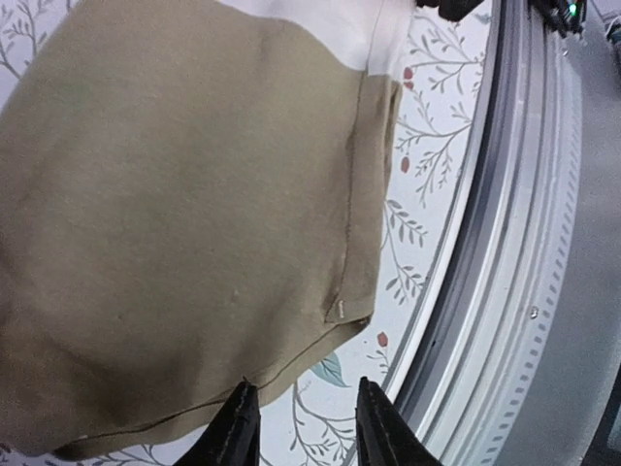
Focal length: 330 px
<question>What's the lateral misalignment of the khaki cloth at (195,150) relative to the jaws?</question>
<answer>left: 4.2 cm</answer>
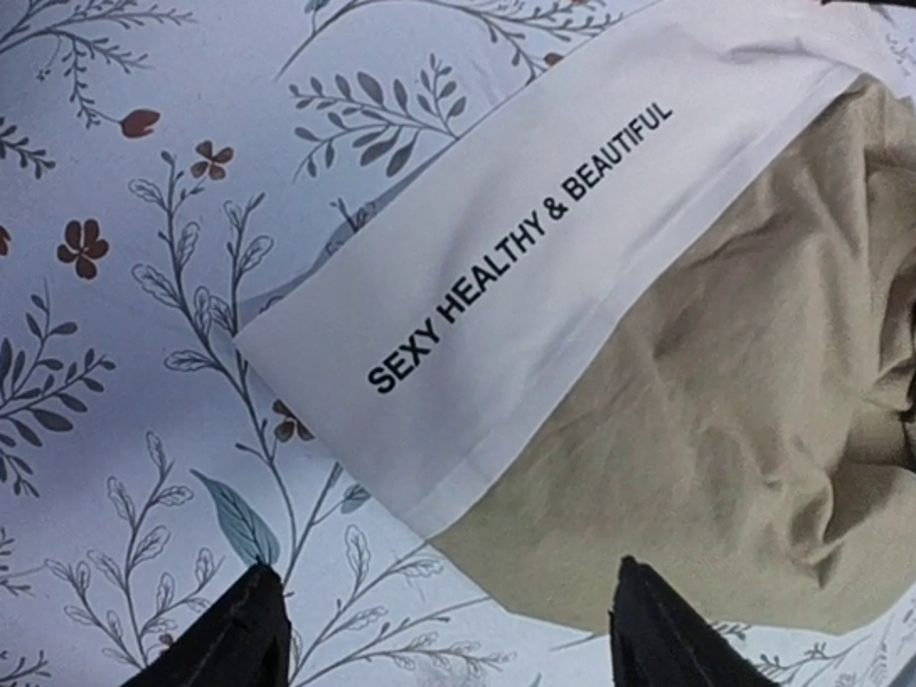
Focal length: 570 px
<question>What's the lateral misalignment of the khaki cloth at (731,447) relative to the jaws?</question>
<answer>right: 8.5 cm</answer>
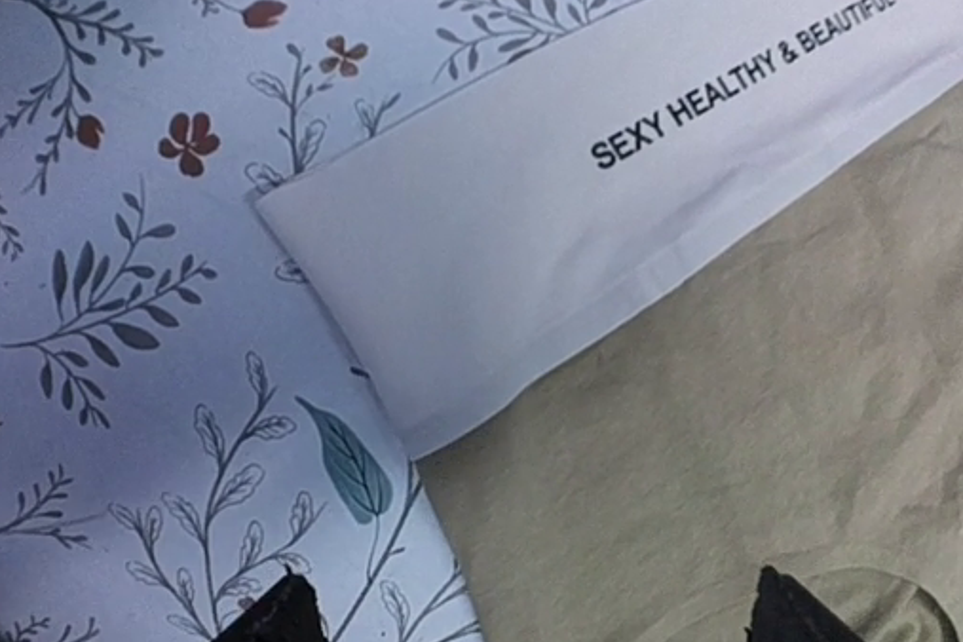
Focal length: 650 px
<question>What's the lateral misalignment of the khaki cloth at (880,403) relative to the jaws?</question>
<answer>right: 10.5 cm</answer>
